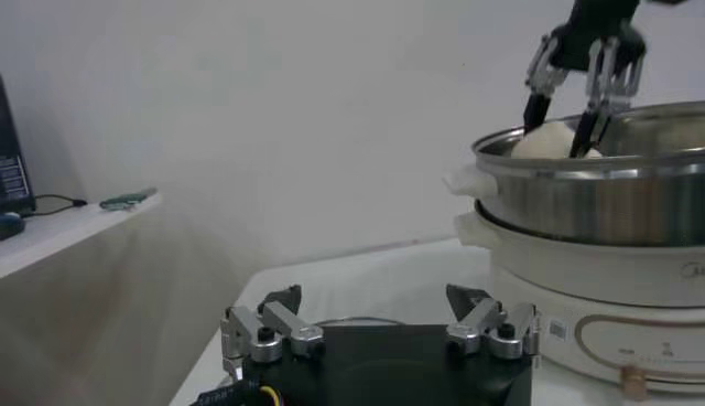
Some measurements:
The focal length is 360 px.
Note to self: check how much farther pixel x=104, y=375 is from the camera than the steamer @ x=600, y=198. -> Taking the steamer @ x=600, y=198 as the reference, pixel x=104, y=375 is farther away by 57.1 centimetres.
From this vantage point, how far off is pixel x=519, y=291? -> The distance from the camera to pixel x=519, y=291 is 37.1 centimetres.
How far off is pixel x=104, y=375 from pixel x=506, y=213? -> The distance of pixel x=506, y=213 from pixel x=104, y=375 is about 97.7 centimetres.
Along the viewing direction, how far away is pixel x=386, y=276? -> The image puts pixel x=386, y=276 at a depth of 62.5 centimetres.
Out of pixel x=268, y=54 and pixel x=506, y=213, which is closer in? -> Checking pixel x=268, y=54 against pixel x=506, y=213, the one with less depth is pixel x=506, y=213.
